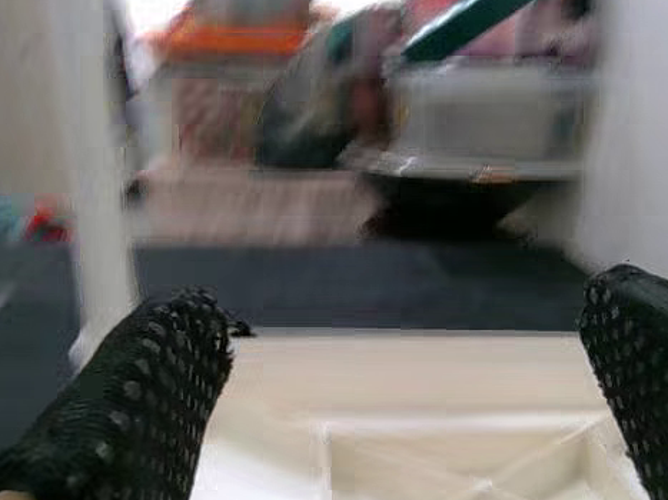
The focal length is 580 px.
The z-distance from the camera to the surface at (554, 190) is 861 millimetres.
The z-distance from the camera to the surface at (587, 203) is 826 millimetres.
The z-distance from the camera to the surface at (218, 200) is 1166 millimetres.
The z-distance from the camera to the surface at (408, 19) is 1107 millimetres.
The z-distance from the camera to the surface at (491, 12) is 787 millimetres.
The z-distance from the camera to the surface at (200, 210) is 1172 millimetres.
